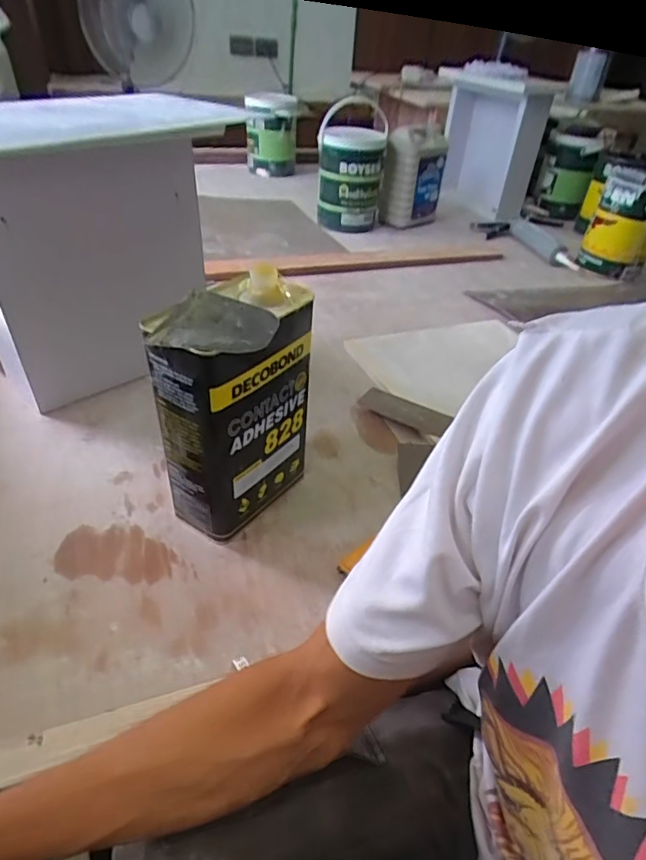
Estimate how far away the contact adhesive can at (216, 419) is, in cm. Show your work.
Edges: (202, 288), (246, 526)
Actual span: about 26.3 cm
Span in the image = sqrt((246 - 202)^2 + (526 - 288)^2) = 242 px
Focal length: about 530 px
Distance from the camera = focal length * actual span / span in the image = 530 * 26.3 / 242 = 57.6 cm
